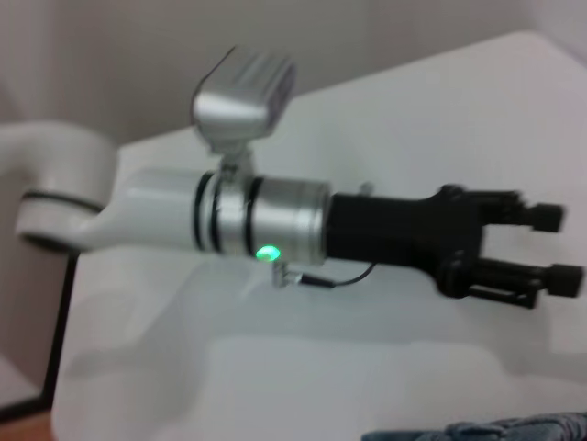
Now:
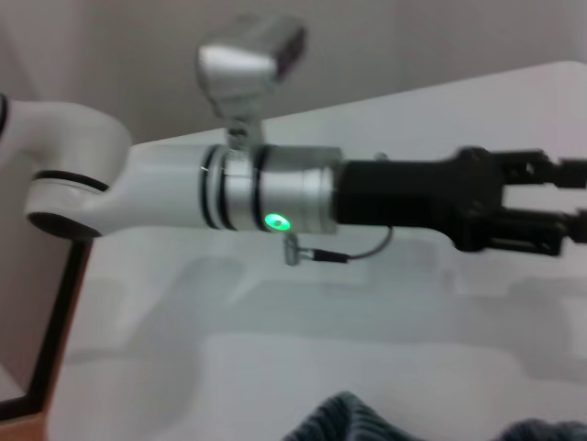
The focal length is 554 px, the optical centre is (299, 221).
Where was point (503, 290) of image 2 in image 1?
hidden
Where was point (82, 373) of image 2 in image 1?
[80, 371]
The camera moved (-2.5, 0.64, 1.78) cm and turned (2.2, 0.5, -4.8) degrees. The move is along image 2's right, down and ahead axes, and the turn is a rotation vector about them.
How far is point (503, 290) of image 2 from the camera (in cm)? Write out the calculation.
Match in image 1: hidden, so can't triangulate
Depth ≈ 43.8 cm
